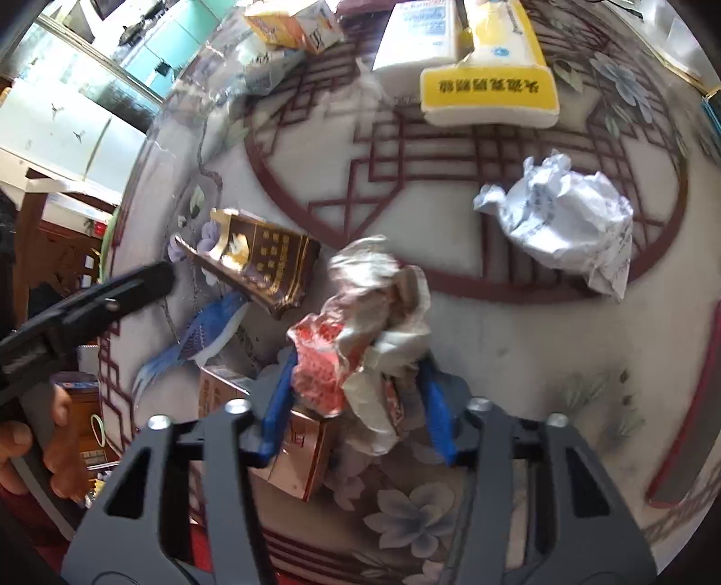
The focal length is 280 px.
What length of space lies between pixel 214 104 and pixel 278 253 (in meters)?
0.236

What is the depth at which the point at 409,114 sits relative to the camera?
6.27 inches

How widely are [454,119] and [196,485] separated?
1.088 feet

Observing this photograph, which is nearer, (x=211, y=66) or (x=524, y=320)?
(x=524, y=320)

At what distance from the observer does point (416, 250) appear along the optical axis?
144 mm

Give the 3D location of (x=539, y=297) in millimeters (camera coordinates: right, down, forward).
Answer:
(93, 8, 121)

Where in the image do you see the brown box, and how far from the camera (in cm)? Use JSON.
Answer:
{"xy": [262, 266], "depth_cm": 15.5}

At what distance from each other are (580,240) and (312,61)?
0.858ft

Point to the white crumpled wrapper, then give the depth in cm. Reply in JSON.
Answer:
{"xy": [563, 225], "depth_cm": 8.5}

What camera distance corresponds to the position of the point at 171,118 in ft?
0.877

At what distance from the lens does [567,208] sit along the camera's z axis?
0.080 m

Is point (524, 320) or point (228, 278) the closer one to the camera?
point (524, 320)

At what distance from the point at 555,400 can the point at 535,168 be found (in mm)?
116

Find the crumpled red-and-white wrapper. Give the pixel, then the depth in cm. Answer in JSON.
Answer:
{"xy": [361, 324], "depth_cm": 9.7}

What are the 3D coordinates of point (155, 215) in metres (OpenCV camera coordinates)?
(-0.213, -0.070, 0.227)

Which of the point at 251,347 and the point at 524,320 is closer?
the point at 524,320

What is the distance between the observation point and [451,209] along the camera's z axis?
142mm

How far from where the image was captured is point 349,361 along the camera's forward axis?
0.100m

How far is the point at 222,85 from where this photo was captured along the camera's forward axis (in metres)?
0.239

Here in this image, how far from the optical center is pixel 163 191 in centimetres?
23.0
